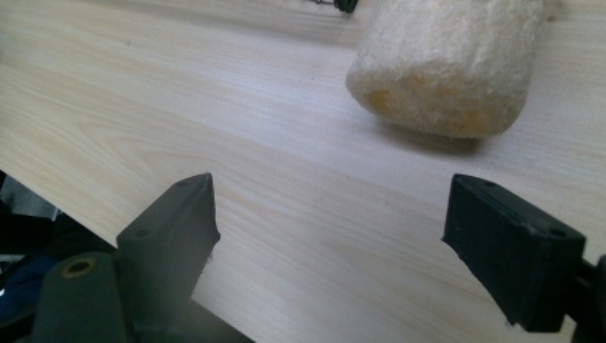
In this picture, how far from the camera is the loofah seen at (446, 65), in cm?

9.6 centimetres or so.

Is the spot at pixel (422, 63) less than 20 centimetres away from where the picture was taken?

Yes

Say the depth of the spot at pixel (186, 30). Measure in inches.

Approximately 9.0 inches.

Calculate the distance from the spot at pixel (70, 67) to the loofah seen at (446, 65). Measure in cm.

About 31.9 centimetres apart.

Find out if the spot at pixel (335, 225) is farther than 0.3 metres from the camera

No

